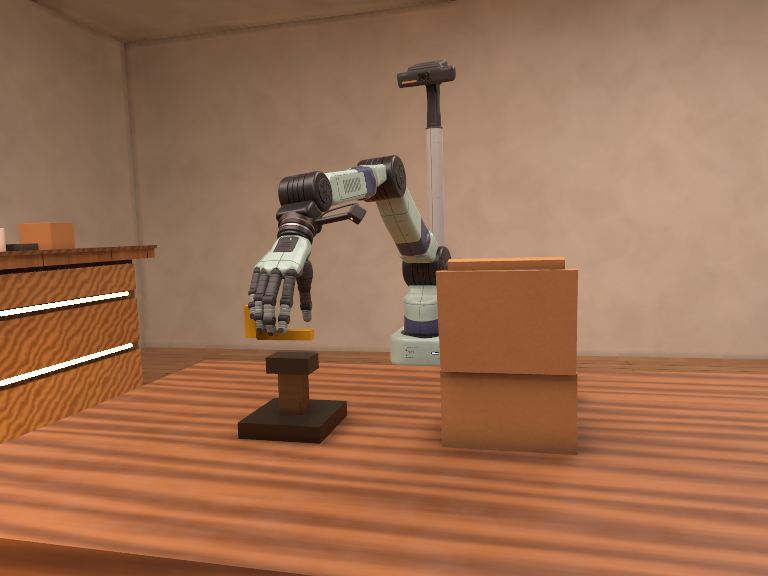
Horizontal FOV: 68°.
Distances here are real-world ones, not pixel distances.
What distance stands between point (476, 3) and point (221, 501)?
493.9 cm

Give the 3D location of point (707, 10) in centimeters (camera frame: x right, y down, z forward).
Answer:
(246.1, -211.1, 434.8)

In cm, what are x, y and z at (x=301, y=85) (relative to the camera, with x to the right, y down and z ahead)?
(-74.7, -183.2, 517.2)

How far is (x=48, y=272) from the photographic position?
85.03 inches

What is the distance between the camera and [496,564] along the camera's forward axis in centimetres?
51.5

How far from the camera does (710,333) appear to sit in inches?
179.80

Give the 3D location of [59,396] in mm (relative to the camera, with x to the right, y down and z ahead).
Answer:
(-1252, 419, 2206)

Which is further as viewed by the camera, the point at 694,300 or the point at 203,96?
the point at 203,96

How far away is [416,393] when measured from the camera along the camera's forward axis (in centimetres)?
106.9

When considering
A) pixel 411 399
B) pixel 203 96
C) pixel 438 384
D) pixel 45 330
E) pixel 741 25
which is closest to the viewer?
pixel 411 399

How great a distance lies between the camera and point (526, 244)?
4839 millimetres

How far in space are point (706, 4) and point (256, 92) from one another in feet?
12.353

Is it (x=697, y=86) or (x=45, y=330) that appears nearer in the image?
(x=45, y=330)

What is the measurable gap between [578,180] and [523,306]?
14.115ft

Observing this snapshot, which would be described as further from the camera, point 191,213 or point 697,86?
point 191,213

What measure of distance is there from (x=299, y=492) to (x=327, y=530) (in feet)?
0.322

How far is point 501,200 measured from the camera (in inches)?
191.02

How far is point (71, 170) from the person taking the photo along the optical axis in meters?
4.902

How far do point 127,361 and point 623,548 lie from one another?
247.4 centimetres

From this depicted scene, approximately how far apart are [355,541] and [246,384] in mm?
667

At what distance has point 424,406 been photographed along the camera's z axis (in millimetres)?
988

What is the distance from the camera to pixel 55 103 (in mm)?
4741

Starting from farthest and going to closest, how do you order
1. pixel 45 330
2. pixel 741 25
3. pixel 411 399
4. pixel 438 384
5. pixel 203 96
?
pixel 203 96, pixel 741 25, pixel 45 330, pixel 438 384, pixel 411 399
